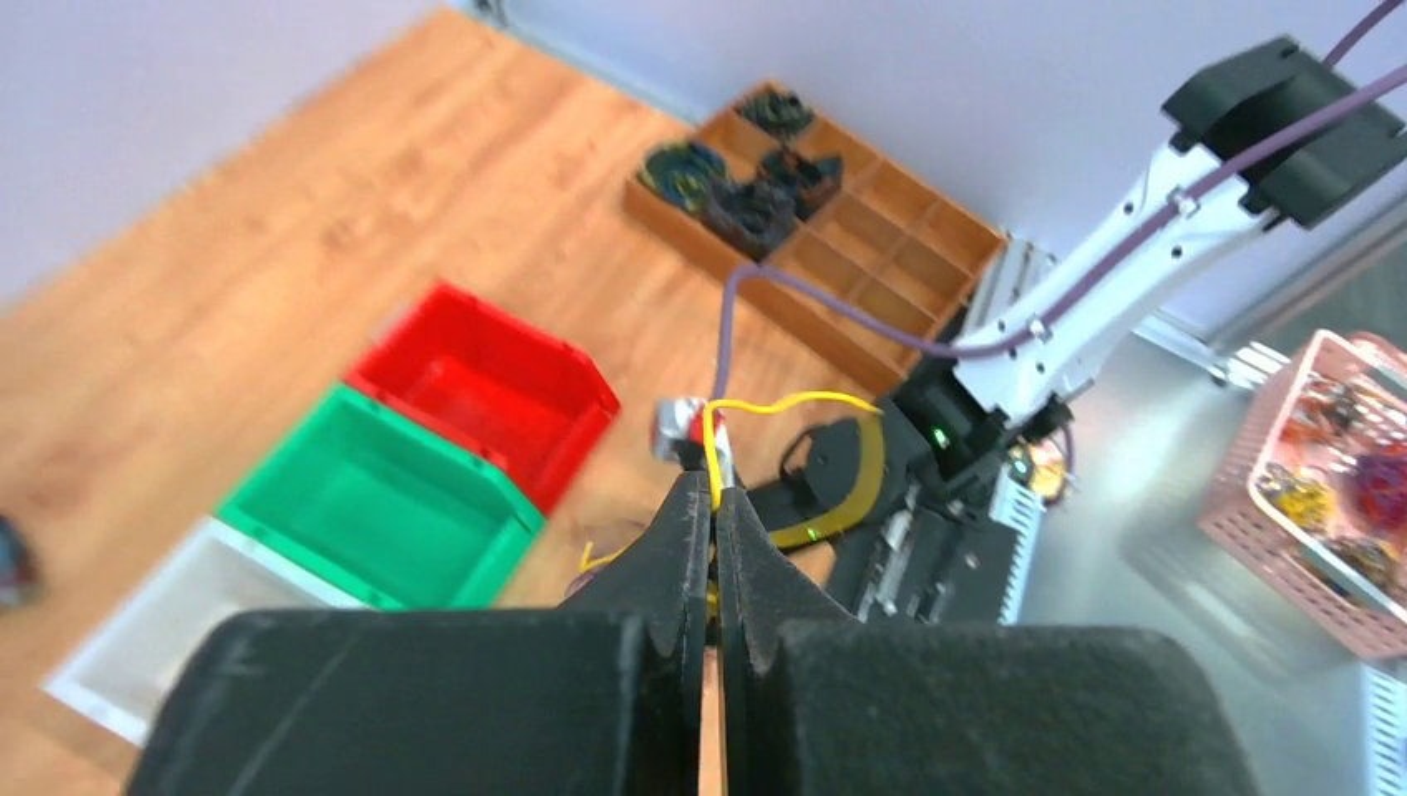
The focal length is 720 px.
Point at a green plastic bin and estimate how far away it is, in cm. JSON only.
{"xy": [374, 501], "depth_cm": 56.5}
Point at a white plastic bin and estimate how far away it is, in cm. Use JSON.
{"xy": [221, 576], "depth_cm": 48.6}
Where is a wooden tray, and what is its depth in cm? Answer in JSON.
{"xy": [891, 249], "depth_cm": 78.6}
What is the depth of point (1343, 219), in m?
0.702
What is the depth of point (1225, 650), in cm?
64.8
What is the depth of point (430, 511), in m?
0.570
